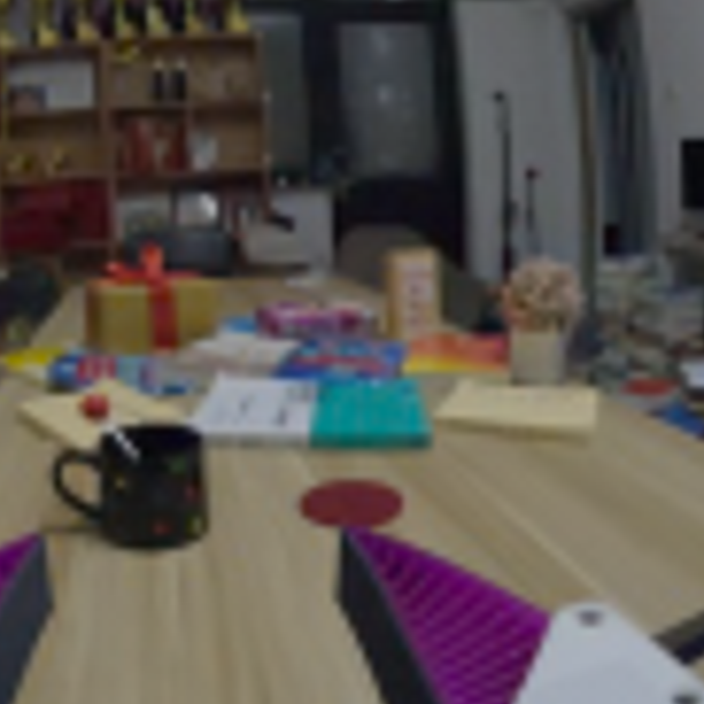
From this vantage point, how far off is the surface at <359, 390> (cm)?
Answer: It's 87 cm away.
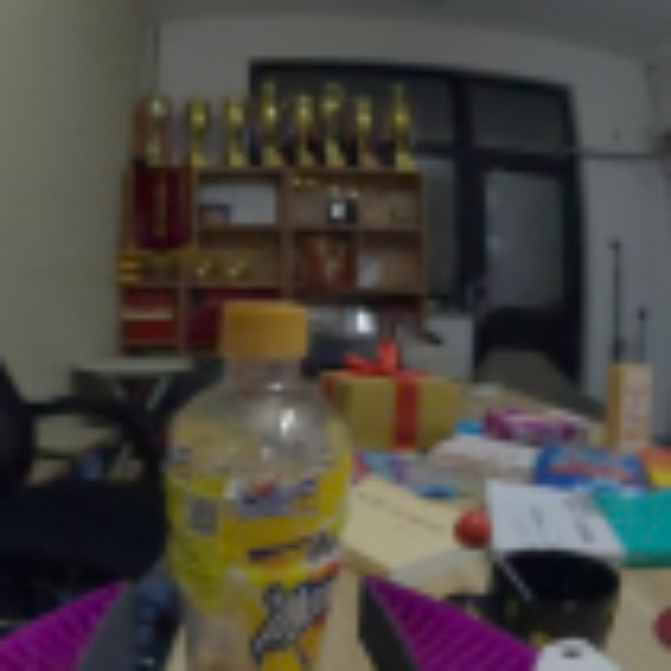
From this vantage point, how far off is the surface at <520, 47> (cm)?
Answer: It's 360 cm away.
